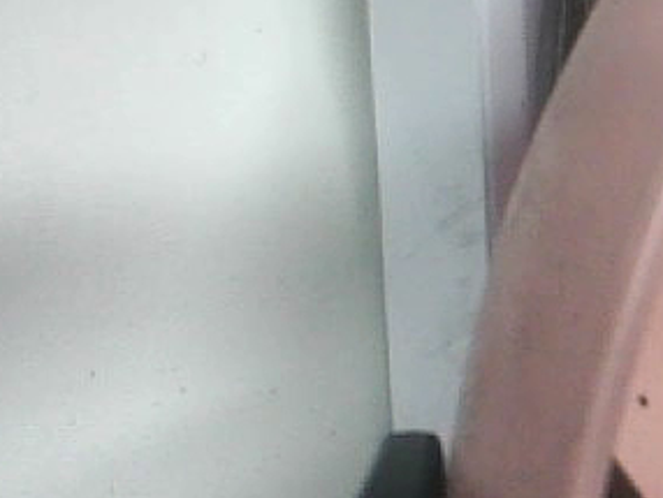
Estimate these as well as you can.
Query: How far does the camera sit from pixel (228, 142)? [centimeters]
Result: 18.2 cm
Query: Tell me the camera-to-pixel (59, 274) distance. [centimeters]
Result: 17.3 cm
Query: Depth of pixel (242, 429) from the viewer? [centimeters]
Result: 19.1 cm
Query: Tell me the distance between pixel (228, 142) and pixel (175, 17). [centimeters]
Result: 2.1 cm
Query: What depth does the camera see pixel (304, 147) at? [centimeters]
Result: 18.9 cm
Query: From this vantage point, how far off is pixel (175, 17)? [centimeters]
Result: 17.5 cm
